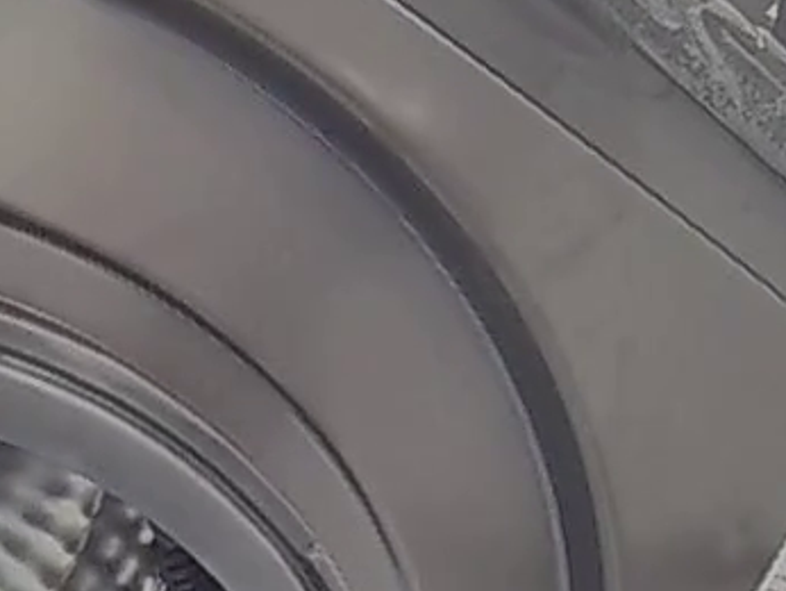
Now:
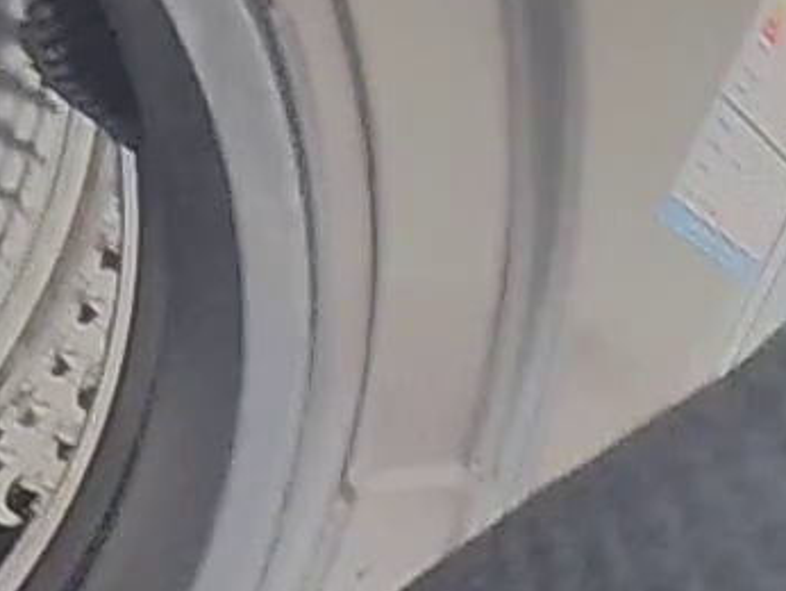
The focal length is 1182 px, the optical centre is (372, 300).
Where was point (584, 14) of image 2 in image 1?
[618, 570]
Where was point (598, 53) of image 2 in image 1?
out of view
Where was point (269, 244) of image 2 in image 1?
out of view
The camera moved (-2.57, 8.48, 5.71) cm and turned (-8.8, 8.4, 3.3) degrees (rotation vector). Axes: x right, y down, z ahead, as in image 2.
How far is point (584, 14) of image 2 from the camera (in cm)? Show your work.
Match in image 1: (618, 570)
Lens distortion: small
Corrected for the turn = (618, 570) rotated by (8.8, -8.4, -3.3) degrees = (447, 371)
Disparity in y = 371 − 14 = 357 px
Pixels from centre = 371 − 300 = 71 px
Depth = (focal length × move down − pixels from centre × move ahead) / disparity = (1182 × 8.48 − 71 × 5.71) / 357 = (10023.36 − 405.41) / 357 = 9617.95 / 357 = 26.9 cm
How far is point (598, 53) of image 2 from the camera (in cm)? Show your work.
Match in image 1: out of view, so can't triangulate
Depth ≈ 26.6 cm
